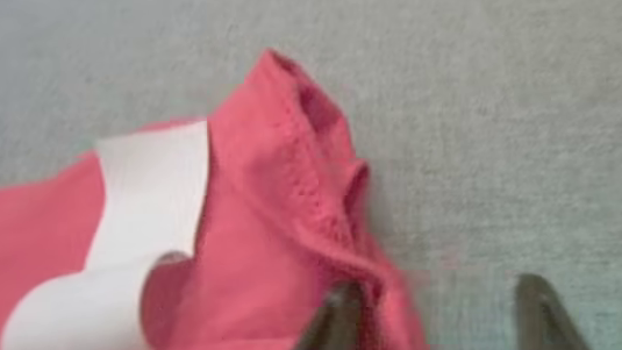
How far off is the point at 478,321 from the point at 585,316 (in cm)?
2.2

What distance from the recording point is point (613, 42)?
0.164 metres

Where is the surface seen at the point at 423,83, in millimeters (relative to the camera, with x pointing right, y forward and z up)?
(33, 172, 27)

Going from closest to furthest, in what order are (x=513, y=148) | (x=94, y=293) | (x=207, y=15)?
1. (x=94, y=293)
2. (x=513, y=148)
3. (x=207, y=15)

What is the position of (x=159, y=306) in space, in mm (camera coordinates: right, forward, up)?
(-26, 107, -24)

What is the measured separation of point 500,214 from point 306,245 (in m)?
0.051

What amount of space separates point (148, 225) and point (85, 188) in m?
0.026

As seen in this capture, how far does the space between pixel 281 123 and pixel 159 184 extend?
0.030m

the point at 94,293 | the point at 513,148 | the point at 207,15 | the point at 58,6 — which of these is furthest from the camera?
the point at 58,6

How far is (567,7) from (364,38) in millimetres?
68

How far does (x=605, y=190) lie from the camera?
5.04 inches

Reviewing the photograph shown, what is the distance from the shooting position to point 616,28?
16.8 centimetres

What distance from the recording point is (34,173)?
187 mm

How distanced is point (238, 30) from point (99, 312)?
0.137m

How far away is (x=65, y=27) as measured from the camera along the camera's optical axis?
26.0 centimetres

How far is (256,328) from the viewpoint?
10.5cm

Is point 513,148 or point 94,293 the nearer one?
point 94,293

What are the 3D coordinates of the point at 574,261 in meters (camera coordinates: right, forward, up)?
(0.058, 0.118, -0.018)

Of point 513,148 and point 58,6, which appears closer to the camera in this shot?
point 513,148

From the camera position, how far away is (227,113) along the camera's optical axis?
5.47 inches

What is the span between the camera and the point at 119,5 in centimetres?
26.3

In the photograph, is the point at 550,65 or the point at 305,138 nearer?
the point at 305,138

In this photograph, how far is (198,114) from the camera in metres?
0.187
